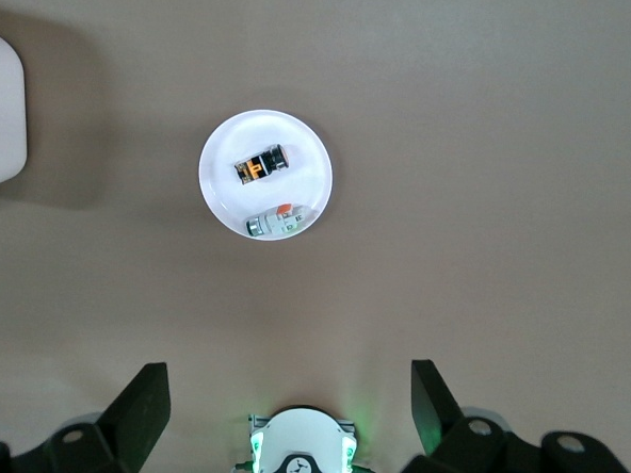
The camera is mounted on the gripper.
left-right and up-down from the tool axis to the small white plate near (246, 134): left: 8.0 centimetres, up: 12.7 centimetres
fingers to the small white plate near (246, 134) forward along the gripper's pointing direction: 41.1 centimetres
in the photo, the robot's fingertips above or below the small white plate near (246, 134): below
